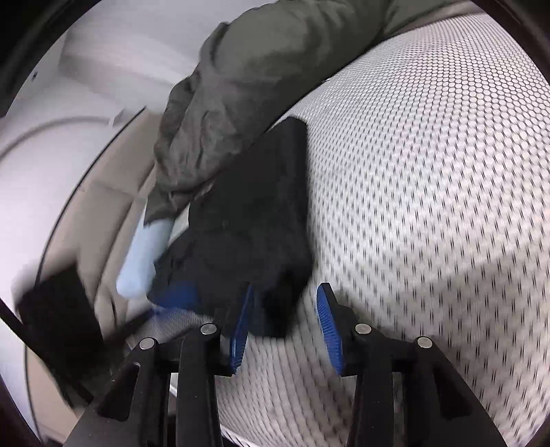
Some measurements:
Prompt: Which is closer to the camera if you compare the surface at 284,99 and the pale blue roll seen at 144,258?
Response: The surface at 284,99

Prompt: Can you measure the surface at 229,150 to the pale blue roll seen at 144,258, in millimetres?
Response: 557 mm

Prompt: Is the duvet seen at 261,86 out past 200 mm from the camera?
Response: Yep

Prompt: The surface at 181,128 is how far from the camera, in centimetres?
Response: 61.3 cm

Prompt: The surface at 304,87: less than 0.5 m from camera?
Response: Yep

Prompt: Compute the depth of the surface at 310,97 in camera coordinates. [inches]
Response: 14.1 in

